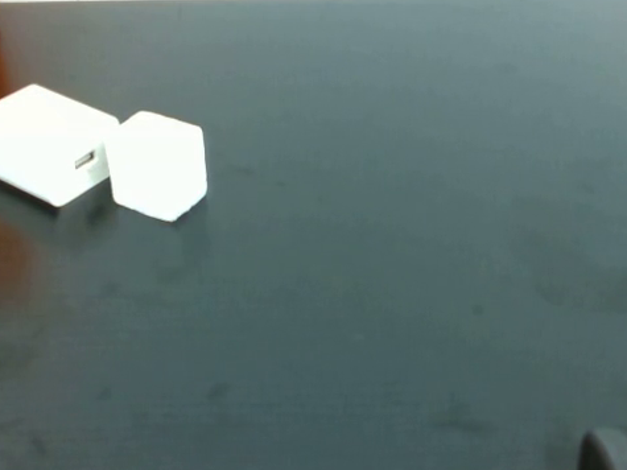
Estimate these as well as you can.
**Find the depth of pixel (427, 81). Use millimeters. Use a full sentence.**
Pixel (427, 81) appears at a camera distance of 454 millimeters.

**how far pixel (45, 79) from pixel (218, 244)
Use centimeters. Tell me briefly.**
Straight-line distance, pixel (45, 79) to pixel (218, 244): 17.5 centimeters.

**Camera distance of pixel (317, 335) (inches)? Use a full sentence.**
Pixel (317, 335) sits 11.7 inches from the camera.

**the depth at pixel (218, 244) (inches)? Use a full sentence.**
Looking through the camera, pixel (218, 244) is about 13.3 inches away.

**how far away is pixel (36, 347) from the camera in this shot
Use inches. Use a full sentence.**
Seen from the camera, pixel (36, 347) lies at a depth of 11.4 inches.

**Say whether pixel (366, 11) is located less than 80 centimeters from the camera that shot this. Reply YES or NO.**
YES

